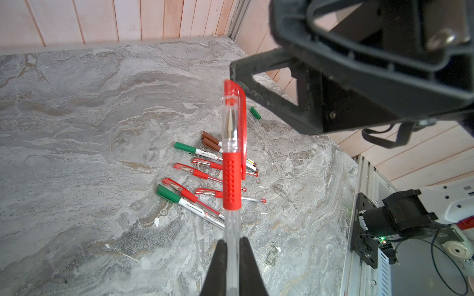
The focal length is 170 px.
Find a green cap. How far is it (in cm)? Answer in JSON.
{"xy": [163, 192], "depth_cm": 27.0}
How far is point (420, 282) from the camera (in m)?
0.437
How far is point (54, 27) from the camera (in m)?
0.338
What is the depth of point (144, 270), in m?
0.221
